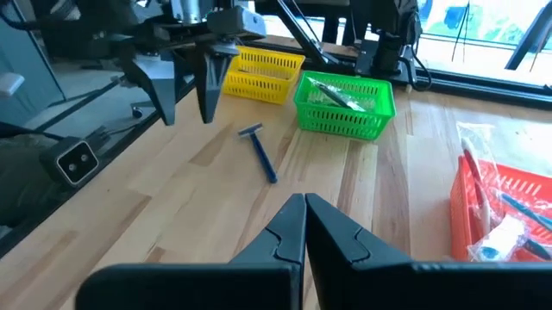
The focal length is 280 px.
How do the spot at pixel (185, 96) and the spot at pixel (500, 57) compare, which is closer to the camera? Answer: spot at pixel (185, 96)
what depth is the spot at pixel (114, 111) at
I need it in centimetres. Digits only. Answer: 193
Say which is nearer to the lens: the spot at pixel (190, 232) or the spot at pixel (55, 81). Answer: spot at pixel (190, 232)
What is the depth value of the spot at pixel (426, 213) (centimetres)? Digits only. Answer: 35
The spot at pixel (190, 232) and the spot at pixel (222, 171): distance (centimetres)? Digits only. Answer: 10
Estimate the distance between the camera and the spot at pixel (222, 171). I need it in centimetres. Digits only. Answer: 39
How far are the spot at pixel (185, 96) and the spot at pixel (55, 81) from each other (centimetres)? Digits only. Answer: 207
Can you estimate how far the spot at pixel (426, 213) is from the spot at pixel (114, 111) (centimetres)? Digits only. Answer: 211
